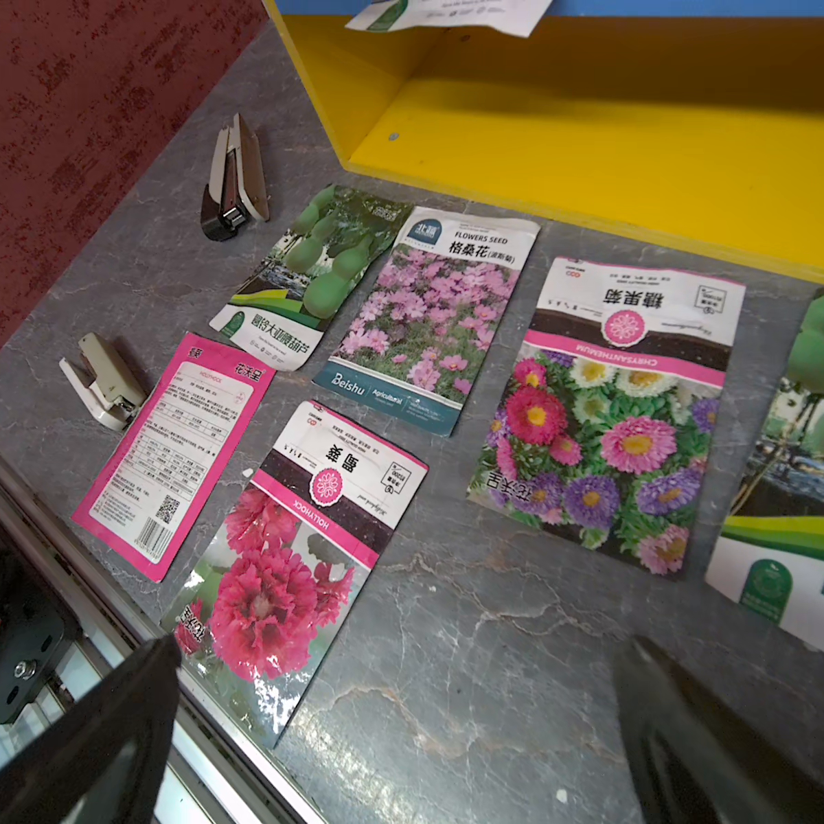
how much distance between gripper fingers and the hollyhock bag at pixel <275, 581>
No need to be exact. Tell me briefly. -> Right now, the hollyhock bag at pixel <275, 581> is 22 centimetres from the gripper tips.
